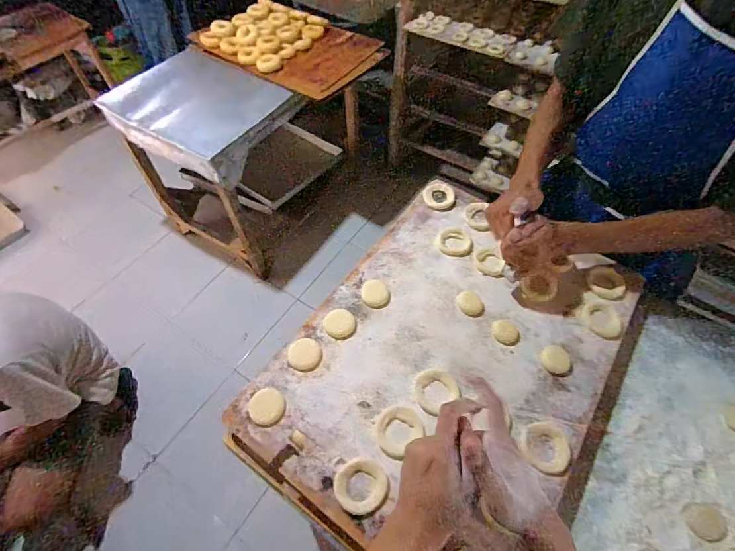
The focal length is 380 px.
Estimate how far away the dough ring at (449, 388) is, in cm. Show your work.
Opposite edges: (420, 372), (445, 403)
Physical size ≈ 5.8 cm
Size in the image = √((445 − 420)² + (403 − 372)²) = 40 px
Depth = focal length × physical size / size in the image = 380 × 5.8 / 40 = 55.1 cm
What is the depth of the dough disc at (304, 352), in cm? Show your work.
Opposite edges: (286, 354), (322, 354)
Physical size ≈ 5.6 cm
Size in the image = 322 − 286 = 36 px
Depth = focal length × physical size / size in the image = 380 × 5.6 / 36 = 59.1 cm
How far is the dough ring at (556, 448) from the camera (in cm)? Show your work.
Opposite edges: (546, 421), (546, 474)
Physical size ≈ 7.2 cm
Size in the image = 474 − 421 = 53 px
Depth = focal length × physical size / size in the image = 380 × 7.2 / 53 = 51.6 cm
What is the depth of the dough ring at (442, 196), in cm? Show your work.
Opposite edges: (422, 195), (455, 195)
Physical size ≈ 6.7 cm
Size in the image = 455 − 422 = 33 px
Depth = focal length × physical size / size in the image = 380 × 6.7 / 33 = 77.2 cm
